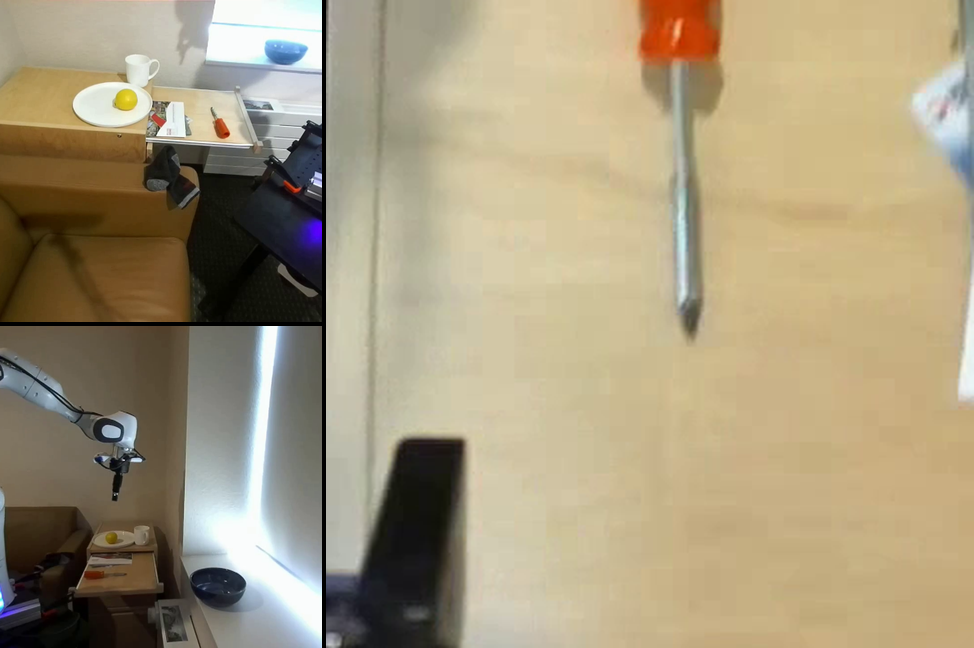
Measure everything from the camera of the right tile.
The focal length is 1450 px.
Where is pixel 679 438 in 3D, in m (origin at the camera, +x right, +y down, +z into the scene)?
(0.011, 0.044, 0.558)

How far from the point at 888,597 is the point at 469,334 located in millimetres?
199

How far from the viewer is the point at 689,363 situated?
0.55m

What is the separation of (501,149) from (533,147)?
12 mm

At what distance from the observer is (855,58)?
0.54m

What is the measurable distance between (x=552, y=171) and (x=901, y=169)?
13.2cm

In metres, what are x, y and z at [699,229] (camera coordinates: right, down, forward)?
(0.018, -0.035, 0.543)

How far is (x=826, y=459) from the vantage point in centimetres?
56.9

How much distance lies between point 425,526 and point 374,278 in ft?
1.33

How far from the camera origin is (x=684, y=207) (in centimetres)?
53.7

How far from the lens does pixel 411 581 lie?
12.4cm

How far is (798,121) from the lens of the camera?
54.1 centimetres

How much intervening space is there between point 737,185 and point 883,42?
75 mm

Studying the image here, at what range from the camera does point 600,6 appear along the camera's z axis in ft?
1.71

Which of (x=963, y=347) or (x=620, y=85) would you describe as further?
(x=963, y=347)

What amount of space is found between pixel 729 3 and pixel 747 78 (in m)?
0.03

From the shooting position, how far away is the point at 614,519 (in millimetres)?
559

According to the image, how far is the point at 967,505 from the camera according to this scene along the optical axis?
0.58 m

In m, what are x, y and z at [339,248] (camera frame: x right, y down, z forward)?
(-0.113, -0.027, 0.523)
